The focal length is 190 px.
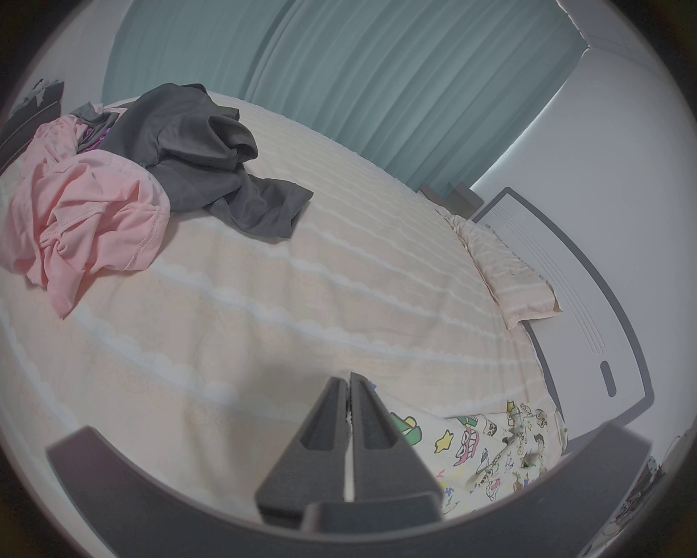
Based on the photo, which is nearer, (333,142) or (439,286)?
(439,286)

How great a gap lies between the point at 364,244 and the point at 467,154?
1.51 metres

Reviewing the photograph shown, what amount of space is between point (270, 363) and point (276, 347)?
0.55 inches

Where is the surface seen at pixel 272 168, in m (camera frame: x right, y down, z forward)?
(-0.151, -0.221, 0.328)

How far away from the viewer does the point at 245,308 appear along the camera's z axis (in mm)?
151

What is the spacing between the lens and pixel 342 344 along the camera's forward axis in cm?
18.0

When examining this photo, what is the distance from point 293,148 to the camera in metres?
0.47

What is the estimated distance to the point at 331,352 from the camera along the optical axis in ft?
0.56

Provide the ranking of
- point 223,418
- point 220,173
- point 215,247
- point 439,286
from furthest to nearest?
1. point 439,286
2. point 220,173
3. point 215,247
4. point 223,418

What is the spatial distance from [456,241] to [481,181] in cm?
96.7

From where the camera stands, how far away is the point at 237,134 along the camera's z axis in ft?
0.61

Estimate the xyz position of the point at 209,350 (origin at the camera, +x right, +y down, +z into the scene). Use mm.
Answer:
(-103, 53, 116)

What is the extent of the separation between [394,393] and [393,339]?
65mm

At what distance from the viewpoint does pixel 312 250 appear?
0.795 feet

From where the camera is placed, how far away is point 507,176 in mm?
1004

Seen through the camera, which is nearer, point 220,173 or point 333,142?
point 220,173

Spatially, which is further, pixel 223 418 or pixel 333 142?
pixel 333 142

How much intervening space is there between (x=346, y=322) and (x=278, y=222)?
0.14 metres

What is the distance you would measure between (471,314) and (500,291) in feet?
1.08

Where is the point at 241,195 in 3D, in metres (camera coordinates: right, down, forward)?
(-0.139, -0.109, 0.212)

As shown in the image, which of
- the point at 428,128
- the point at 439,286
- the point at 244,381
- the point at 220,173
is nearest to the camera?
the point at 244,381

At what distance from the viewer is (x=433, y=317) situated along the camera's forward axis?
0.974 feet

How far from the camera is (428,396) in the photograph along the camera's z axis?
0.626ft
